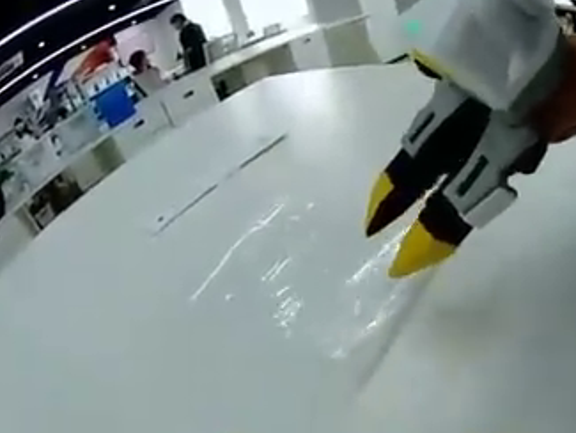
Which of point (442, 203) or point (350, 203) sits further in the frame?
point (350, 203)

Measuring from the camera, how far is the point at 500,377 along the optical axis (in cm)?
18.5

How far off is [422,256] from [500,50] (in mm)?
139

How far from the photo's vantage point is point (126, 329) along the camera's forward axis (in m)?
0.37

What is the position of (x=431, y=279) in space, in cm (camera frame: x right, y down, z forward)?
(11.1, 4.8, 27.4)

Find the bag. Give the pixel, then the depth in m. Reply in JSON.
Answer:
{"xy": [295, 275], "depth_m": 0.339}

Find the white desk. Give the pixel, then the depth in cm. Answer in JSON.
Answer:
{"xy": [100, 384], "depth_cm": 31.7}

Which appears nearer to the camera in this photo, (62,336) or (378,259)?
(378,259)

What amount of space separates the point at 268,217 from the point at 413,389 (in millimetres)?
285

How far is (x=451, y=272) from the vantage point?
0.27 m

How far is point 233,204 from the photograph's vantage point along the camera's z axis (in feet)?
1.70

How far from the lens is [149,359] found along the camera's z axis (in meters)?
0.32

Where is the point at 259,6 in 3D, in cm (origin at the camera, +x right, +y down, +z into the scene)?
(-59.5, -338.3, 537.6)

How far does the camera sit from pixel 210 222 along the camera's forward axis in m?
0.50

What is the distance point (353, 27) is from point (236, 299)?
406.1 cm

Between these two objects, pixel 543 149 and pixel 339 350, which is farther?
pixel 339 350

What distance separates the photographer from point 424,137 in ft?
0.78

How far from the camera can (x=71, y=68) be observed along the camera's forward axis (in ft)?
18.06

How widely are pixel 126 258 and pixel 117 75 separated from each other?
6558mm
